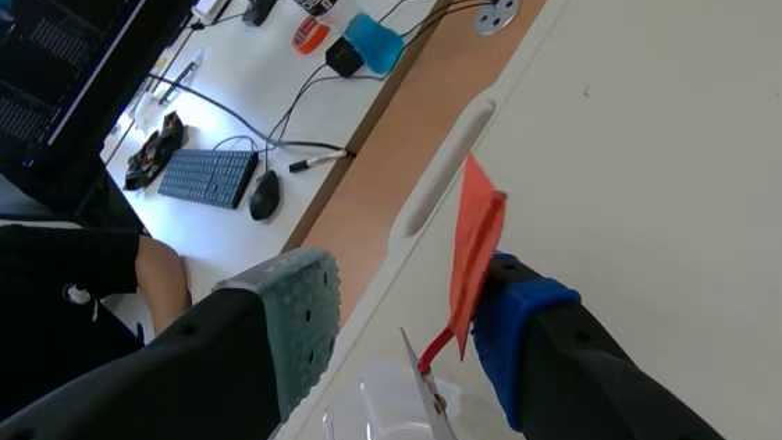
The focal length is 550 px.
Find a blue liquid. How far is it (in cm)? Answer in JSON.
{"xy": [379, 45], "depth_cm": 85.3}
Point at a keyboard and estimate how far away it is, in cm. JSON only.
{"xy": [199, 176], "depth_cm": 114.6}
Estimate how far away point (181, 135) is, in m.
1.33
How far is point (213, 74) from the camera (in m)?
1.39
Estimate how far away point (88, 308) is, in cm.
92.1
